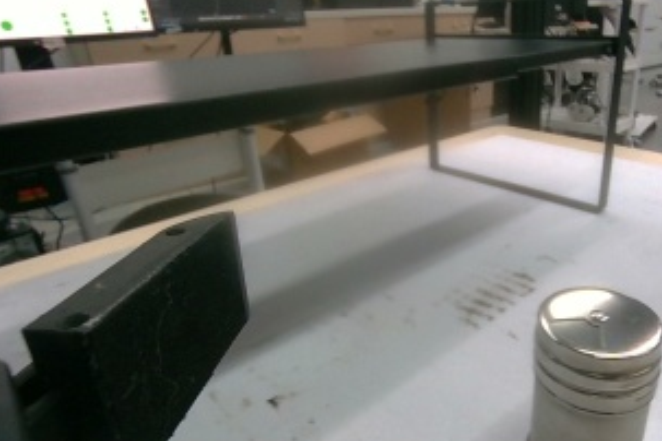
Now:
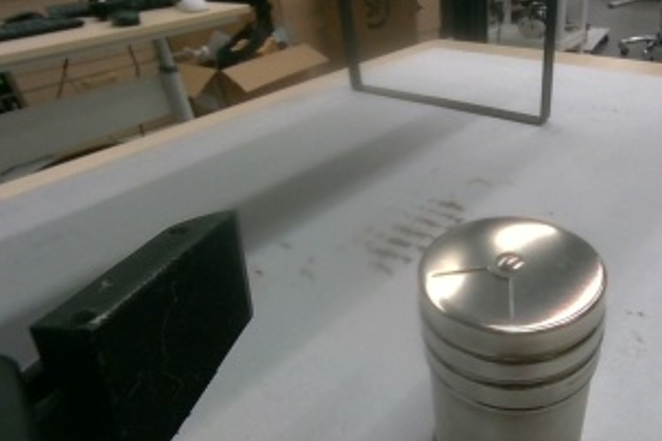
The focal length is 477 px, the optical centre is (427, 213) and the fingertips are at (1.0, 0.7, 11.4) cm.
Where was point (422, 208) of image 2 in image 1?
[499, 277]
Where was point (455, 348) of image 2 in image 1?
[562, 365]
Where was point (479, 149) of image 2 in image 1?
[545, 230]
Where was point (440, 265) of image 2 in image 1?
[551, 314]
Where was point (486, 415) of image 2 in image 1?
[577, 417]
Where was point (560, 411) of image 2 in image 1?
[629, 419]
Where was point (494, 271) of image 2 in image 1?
[589, 321]
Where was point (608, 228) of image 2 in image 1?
[659, 306]
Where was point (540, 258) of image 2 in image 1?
[619, 315]
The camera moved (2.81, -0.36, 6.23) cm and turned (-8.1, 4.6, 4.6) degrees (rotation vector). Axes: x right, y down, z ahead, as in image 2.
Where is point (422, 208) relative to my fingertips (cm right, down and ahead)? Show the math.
Same point in image 1: (499, 277)
Lens distortion: small
Corrected for the turn = (499, 277) rotated by (8.1, -4.6, -4.6) degrees = (462, 205)
Shift in x = 462 - 422 = 40 px
Pixels from centre = 462 - 427 = 35 px
Depth = (focal length * move right - pixels from centre * move ahead) / shift = (477 * 2.81 - 35 * 6.23) / 40 = (1340.37 - 218.05) / 40 = 1122.32 / 40 = 28.1 cm
Right of the camera = (x - centre x) * depth / focal length = (422 - 427) * 28.1 / 477 = -0.3 cm
Down from the camera = (y - centre y) * depth / focal length = (208 - 213) * 28.1 / 477 = -0.3 cm
Offset = (right, down, depth) - fingertips = (-0.3, -0.3, 28.1) - (1.0, 0.7, 11.4) = (-1.3, -1.0, 16.7) cm
Between the fingers? no
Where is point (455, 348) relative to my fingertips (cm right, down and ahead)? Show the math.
Same point in image 1: (562, 365)
Lens distortion: small
Corrected for the turn = (562, 365) rotated by (8.1, -4.6, -4.6) degrees = (526, 282)
Shift in x = 526 - 455 = 71 px
Pixels from centre = 526 - 427 = 99 px
Depth = (focal length * move right - pixels from centre * move ahead) / shift = (477 * 2.81 - 99 * 6.23) / 71 = (1340.37 - 616.77) / 71 = 723.6 / 71 = 10.2 cm
Right of the camera = (x - centre x) * depth / focal length = (455 - 427) * 10.2 / 477 = 0.6 cm
Down from the camera = (y - centre y) * depth / focal length = (348 - 213) * 10.2 / 477 = 2.9 cm
Offset = (right, down, depth) - fingertips = (0.6, 2.9, 10.2) - (1.0, 0.7, 11.4) = (-0.4, 2.2, -1.2) cm
Between the fingers? maybe
